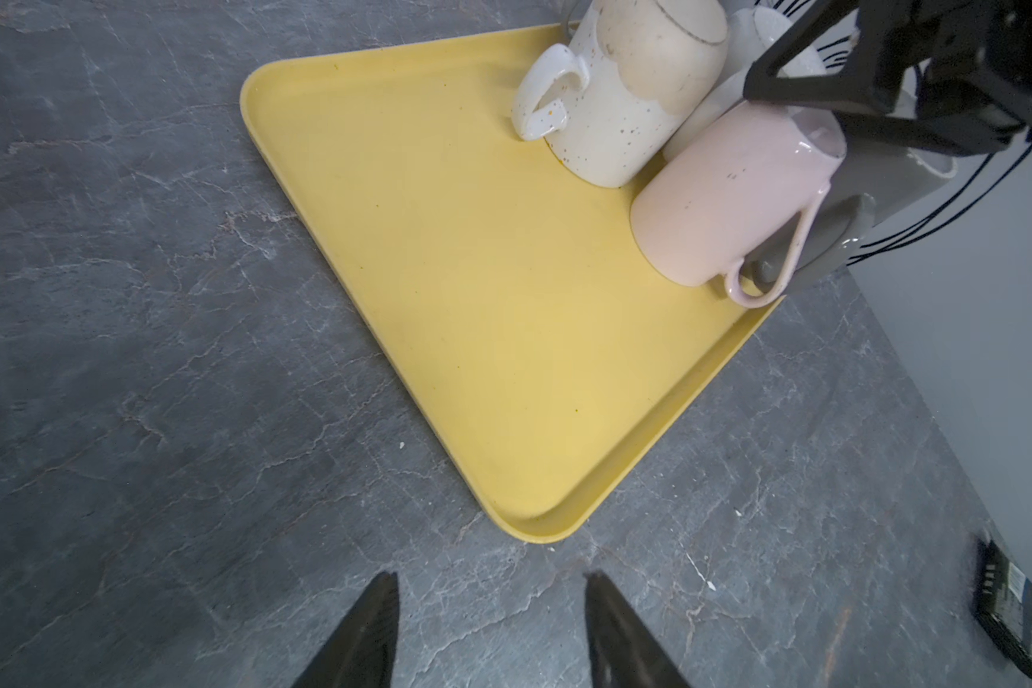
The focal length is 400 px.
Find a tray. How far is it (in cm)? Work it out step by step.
Pixel: (553, 354)
Edge pixels: (356, 52), (653, 442)
Apparent size = sqrt((653 - 356)^2 + (442 - 52)^2) = 490 px
True size: about 27.1 cm
Depth = focal length * true size / apparent size = 400 * 27.1 / 490 = 22.1 cm
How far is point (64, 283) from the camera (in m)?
0.157
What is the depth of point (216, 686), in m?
0.138
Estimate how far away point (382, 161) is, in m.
0.227
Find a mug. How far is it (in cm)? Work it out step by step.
Pixel: (617, 87)
Edge pixels: (576, 32), (681, 121)
Apparent size = sqrt((681 - 576)^2 + (121 - 32)^2) = 138 px
True size: about 8.3 cm
Depth = focal length * true size / apparent size = 400 * 8.3 / 138 = 24.1 cm
